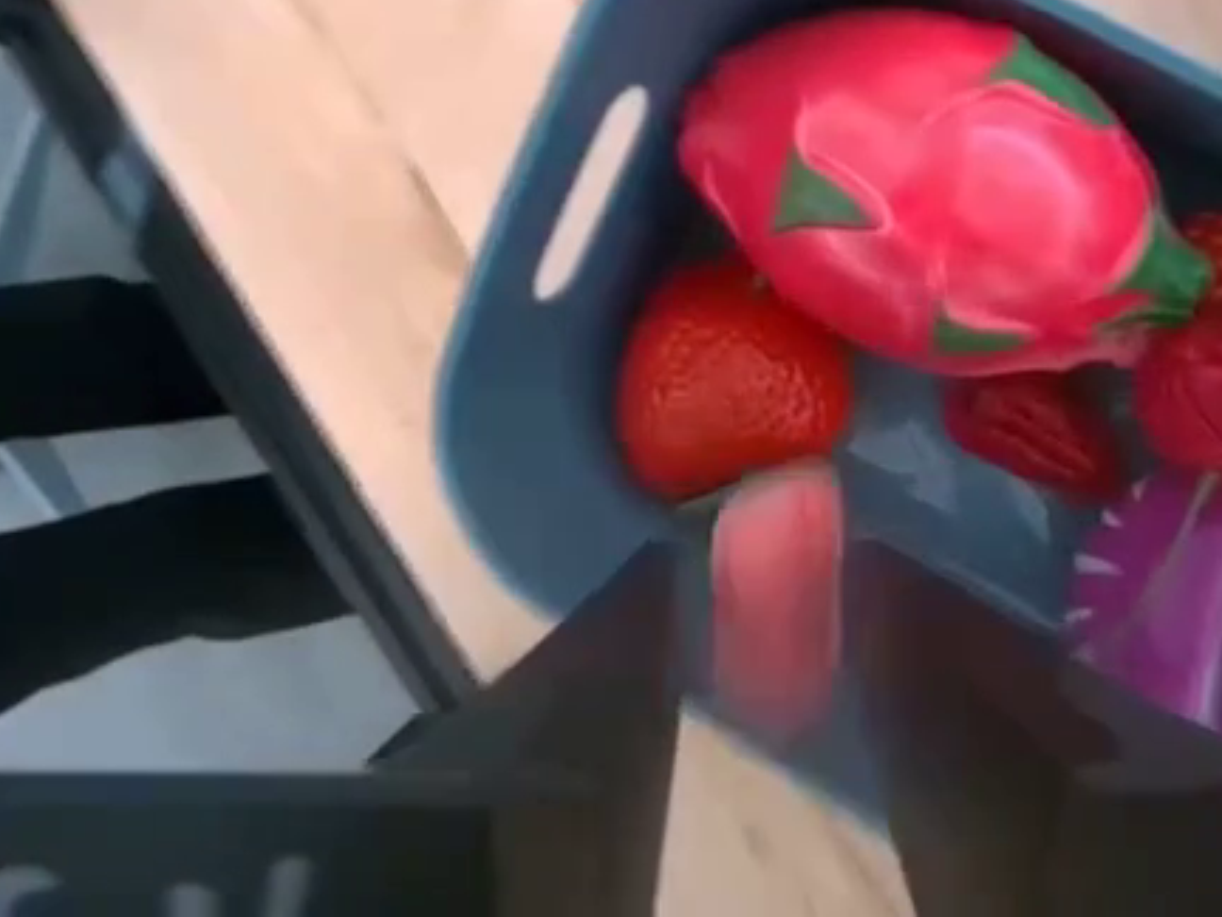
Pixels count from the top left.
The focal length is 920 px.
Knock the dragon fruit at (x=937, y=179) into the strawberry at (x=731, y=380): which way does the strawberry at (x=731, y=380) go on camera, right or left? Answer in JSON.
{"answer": "left"}

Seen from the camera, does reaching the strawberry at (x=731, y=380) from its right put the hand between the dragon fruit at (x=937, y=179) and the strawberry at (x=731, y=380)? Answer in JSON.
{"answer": "yes"}

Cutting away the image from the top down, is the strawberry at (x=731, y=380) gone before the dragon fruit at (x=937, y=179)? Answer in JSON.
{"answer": "no"}

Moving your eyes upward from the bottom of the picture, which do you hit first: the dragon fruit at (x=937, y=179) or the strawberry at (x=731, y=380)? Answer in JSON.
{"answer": "the strawberry"}

